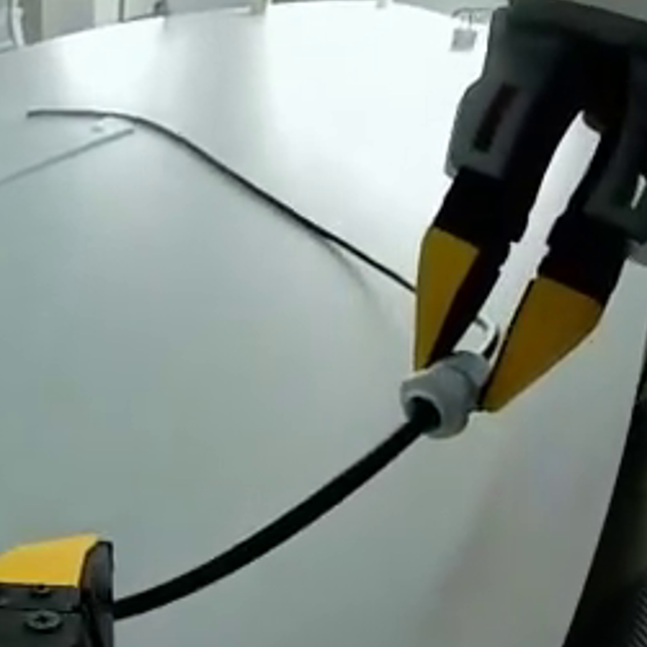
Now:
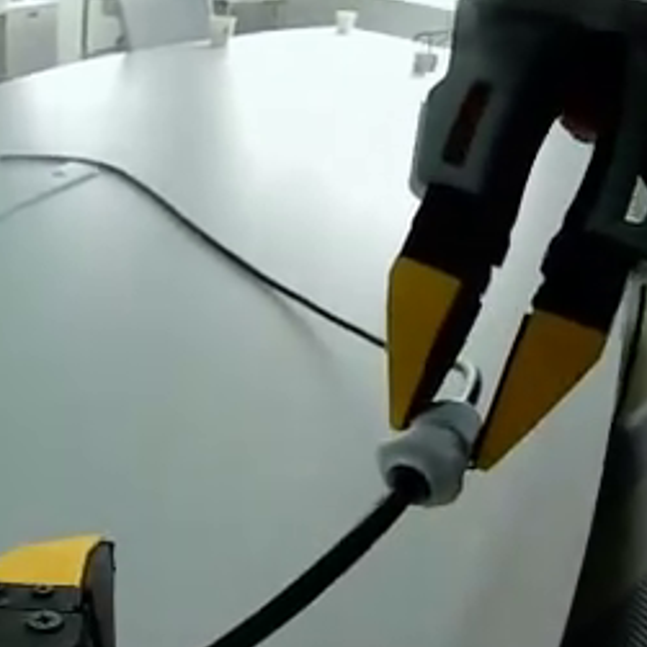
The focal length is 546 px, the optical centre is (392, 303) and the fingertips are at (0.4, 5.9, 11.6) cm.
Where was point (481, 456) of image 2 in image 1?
[486, 400]
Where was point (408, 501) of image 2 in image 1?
[420, 430]
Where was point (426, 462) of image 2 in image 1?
[440, 398]
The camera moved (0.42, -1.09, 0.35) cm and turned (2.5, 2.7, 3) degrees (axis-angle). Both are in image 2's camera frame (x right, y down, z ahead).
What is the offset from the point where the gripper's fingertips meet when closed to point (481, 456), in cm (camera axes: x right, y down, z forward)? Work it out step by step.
Match in image 1: (486, 400)
Lens distortion: too large to triangulate
Depth: about 14.3 cm
Right of the camera: about 2.4 cm
Down from the camera: about 4.2 cm
From the fingertips = (right, down, depth) - fingertips = (2.4, 4.2, 14.3) - (0.4, 5.9, 11.6) = (2.0, -1.7, 2.7) cm
Between the fingers? no
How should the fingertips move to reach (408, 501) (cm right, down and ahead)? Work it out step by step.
Match in image 1: (420, 430)
Lens distortion: too large to triangulate
Depth: about 13.0 cm
Right of the camera: about 0.4 cm
Down from the camera: about 4.9 cm
From the fingertips = (right, down, depth) - fingertips = (0.4, 4.9, 13.0) - (0.4, 5.9, 11.6) = (0.0, -1.0, 1.4) cm
Between the fingers? maybe
